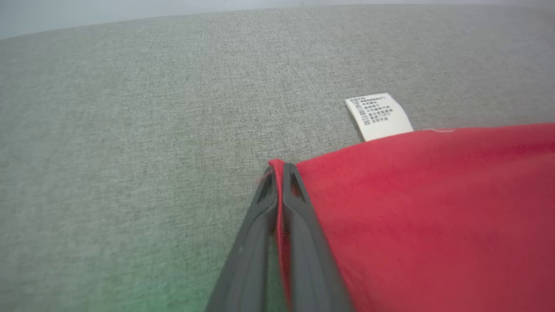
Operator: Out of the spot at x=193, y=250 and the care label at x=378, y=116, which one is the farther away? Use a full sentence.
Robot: Of the pair the spot at x=193, y=250 and the care label at x=378, y=116, the one farther out is the care label at x=378, y=116.
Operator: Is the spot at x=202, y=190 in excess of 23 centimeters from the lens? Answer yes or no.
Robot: No.
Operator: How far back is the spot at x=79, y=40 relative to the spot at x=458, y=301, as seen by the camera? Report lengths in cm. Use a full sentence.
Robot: Subtracting the depth of the spot at x=458, y=301 from that of the spot at x=79, y=40 gives 6.9 centimeters.
